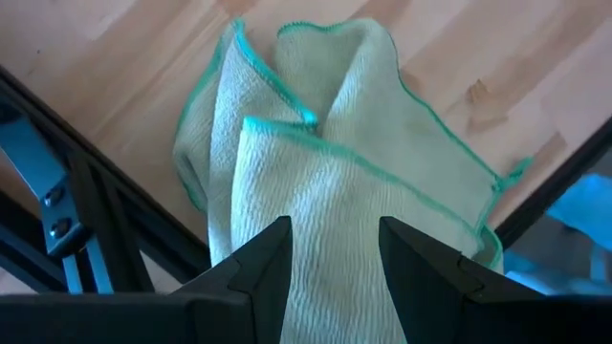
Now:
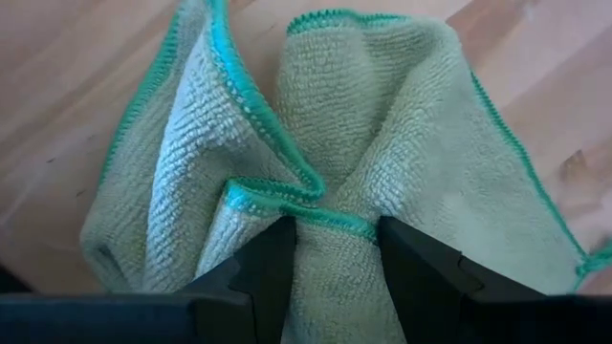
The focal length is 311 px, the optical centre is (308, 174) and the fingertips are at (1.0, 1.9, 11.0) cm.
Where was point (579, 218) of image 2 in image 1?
[491, 130]
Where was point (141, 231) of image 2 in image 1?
[205, 148]
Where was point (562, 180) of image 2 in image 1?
[469, 102]
